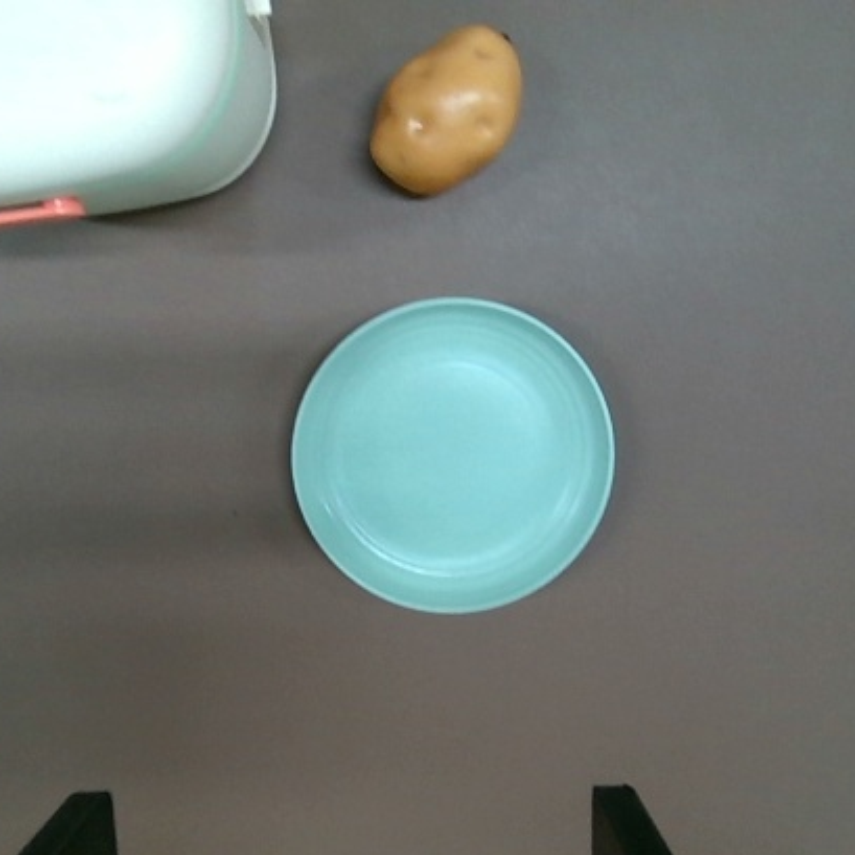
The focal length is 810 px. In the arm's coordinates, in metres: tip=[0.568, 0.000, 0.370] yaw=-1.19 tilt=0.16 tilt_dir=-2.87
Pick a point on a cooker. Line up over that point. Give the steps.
Cooker: pixel (28, 93)
Spot straight below the gripper: (408, 423)
Error right in the image ≈ -0.134 m
Error up in the image ≈ 0.161 m
Image right, in the arm's axes = (cos(yaw), sin(yaw)) = (cos(-1.19), sin(-1.19)) = (0.372, -0.928)
Image up, in the arm's axes = (-sin(yaw), cos(yaw)) = (0.928, 0.372)
Move = error right × image right + error up × image up = -0.134 × (0.372, -0.928) + 0.161 × (0.928, 0.372) = (0.100, 0.184) m
New position = tip + move = (0.568, 0.000) + (0.100, 0.184) = (0.668, 0.184) m
Length of the move = √(0.100² + 0.184²) = 0.209 m
Lined up before moving (within 0.02 m)? 0.209 ≥ 0.02, so no
